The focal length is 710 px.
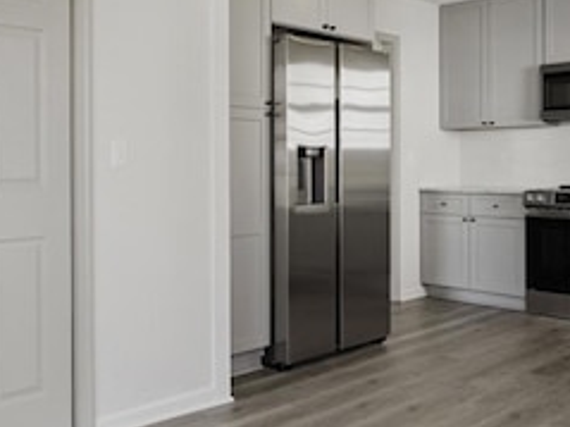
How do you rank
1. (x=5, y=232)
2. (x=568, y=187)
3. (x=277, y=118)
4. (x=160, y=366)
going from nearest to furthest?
(x=5, y=232)
(x=160, y=366)
(x=277, y=118)
(x=568, y=187)

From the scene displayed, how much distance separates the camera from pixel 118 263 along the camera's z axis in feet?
9.77

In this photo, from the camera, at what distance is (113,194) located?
293cm

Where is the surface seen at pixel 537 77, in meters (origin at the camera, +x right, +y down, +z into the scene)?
(1.95, -1.06, 5.48)

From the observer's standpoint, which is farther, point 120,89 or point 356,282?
point 356,282

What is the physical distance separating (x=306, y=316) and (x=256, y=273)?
1.34 feet

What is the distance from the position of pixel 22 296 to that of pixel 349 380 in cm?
176

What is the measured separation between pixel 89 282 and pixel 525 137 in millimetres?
4211

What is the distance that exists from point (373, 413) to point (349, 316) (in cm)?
100

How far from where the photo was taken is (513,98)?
5626mm

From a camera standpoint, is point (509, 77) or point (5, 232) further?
point (509, 77)

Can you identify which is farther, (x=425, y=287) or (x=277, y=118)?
(x=425, y=287)

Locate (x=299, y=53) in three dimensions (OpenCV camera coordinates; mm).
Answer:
(74, -874, 3812)

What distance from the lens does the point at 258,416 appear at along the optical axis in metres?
3.25

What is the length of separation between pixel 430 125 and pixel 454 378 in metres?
2.76

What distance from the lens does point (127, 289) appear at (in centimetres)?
302

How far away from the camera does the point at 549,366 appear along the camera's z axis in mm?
4018

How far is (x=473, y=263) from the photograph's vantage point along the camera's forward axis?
222 inches

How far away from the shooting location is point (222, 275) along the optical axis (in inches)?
132

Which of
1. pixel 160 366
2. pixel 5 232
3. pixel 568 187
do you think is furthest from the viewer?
pixel 568 187

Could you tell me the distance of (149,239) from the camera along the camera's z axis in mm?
3082

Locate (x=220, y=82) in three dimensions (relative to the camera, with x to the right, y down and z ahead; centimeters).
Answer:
(-30, -62, 328)

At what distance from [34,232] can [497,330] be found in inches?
128
